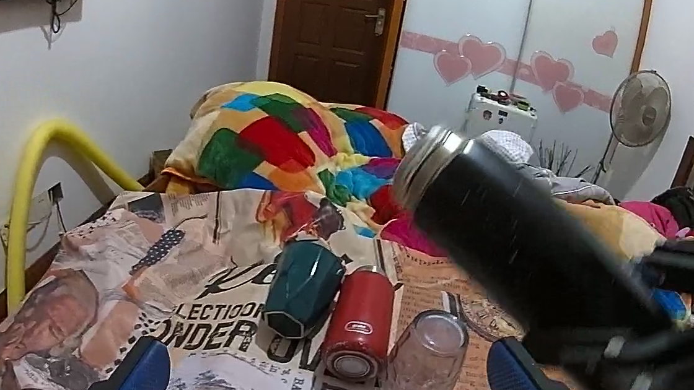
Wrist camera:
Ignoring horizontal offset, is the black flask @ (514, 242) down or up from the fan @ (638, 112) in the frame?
down

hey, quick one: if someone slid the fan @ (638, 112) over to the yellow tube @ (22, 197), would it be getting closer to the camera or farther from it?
closer

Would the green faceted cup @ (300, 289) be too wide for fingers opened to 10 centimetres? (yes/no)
No.

